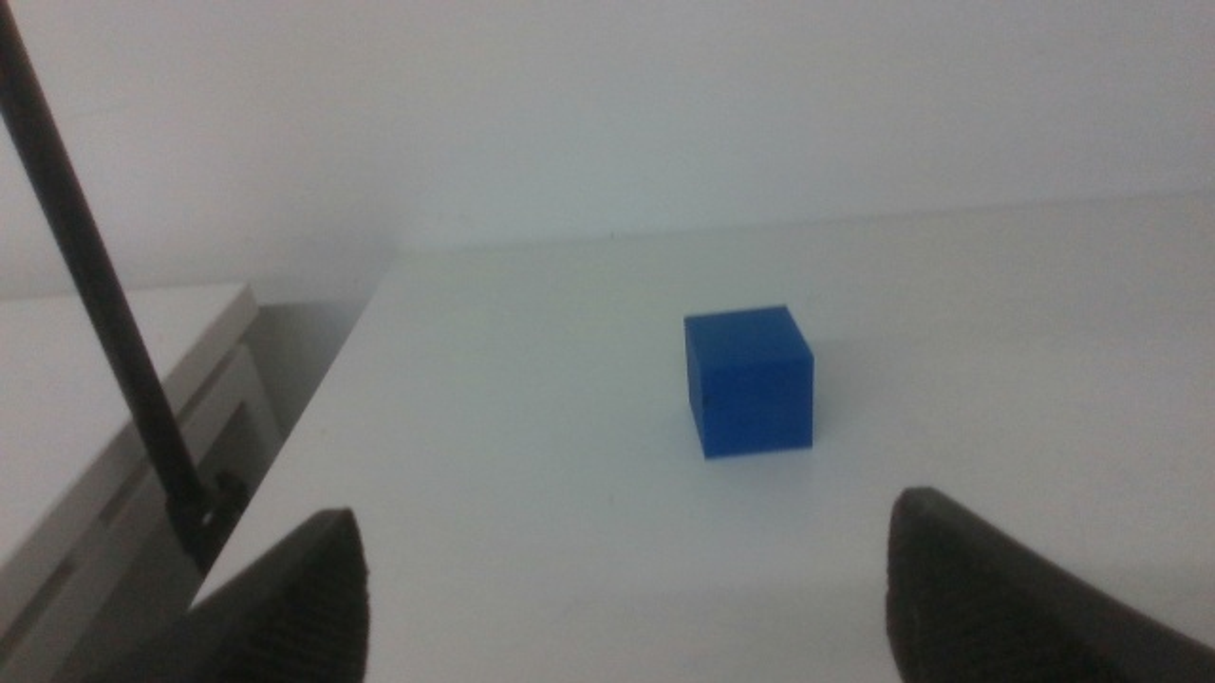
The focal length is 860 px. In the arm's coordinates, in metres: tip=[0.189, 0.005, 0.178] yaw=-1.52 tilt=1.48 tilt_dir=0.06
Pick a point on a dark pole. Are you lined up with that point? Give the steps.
Dark pole: pixel (107, 306)
Where the gripper would land, going straight down: below the picture
Error right in the picture ≈ -0.269 m
Error up in the picture ≈ 0.318 m
Picture right, in the arm's axes = (cos(yaw), sin(yaw)) = (cos(-1.52), sin(-1.52)) = (0.051, -0.999)
Picture up, in the arm's axes = (-sin(yaw), cos(yaw)) = (0.999, 0.051)
Move = error right * picture right + error up * picture up = -0.269 * (0.051, -0.999) + 0.318 * (0.999, 0.051) = (0.304, 0.285) m
New position = tip + move = (0.189, 0.005) + (0.304, 0.285) = (0.493, 0.290) m
Distance to move = sqrt(0.304^2 + 0.285^2) = 0.417 m
Lined up (within 0.02 m)? 0.417 >= 0.02, so no
